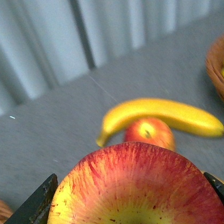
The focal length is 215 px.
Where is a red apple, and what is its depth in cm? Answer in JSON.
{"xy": [139, 187], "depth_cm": 7.1}
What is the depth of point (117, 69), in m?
0.518
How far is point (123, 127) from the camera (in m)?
0.362
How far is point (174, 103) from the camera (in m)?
0.339
